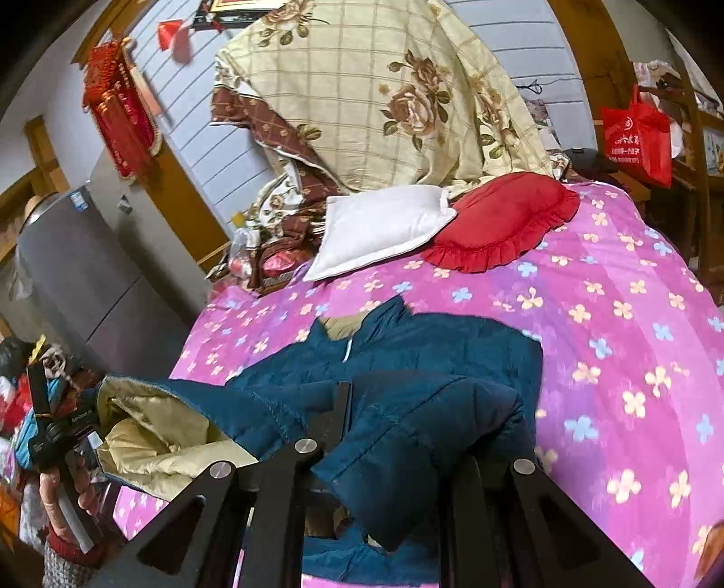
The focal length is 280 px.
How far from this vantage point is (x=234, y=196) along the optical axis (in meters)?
1.127

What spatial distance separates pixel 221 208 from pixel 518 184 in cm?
127.0

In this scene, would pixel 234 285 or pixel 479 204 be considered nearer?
pixel 479 204

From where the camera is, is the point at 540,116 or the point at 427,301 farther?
the point at 540,116

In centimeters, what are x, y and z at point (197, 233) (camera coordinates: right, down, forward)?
(-89.9, -46.8, 125.3)

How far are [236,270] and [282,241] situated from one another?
0.860 feet

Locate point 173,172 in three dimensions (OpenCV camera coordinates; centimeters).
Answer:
(-95.1, -73.9, 99.7)

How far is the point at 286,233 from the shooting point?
36.90 inches

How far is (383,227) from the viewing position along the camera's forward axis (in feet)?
2.227

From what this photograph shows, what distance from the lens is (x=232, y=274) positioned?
105.9cm

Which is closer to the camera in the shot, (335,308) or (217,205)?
(335,308)

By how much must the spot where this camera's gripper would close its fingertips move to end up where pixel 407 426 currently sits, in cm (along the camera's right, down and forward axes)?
(1.1, -0.7, -5.6)

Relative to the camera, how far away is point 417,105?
2.130ft

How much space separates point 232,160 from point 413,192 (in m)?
0.860

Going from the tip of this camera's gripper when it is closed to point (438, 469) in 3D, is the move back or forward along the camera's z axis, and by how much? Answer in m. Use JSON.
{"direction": "back", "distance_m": 0.061}

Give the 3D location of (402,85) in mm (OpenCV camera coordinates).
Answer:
(118, -718, 621)

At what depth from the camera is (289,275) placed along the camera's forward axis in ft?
3.064

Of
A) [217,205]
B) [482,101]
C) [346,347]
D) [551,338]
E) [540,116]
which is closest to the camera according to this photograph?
[551,338]

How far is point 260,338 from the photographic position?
27.36 inches

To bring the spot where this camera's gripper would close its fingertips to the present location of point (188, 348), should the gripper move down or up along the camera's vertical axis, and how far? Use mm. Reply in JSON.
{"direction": "down", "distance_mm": 60}

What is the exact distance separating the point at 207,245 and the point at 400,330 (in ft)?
4.327

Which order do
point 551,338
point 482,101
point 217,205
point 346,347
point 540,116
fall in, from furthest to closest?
1. point 217,205
2. point 540,116
3. point 482,101
4. point 346,347
5. point 551,338

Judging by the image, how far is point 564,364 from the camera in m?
0.300

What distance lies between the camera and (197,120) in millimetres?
853

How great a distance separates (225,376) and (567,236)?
0.866 meters

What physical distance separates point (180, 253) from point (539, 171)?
1.774 meters

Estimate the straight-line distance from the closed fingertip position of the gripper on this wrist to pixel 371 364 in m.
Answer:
0.268
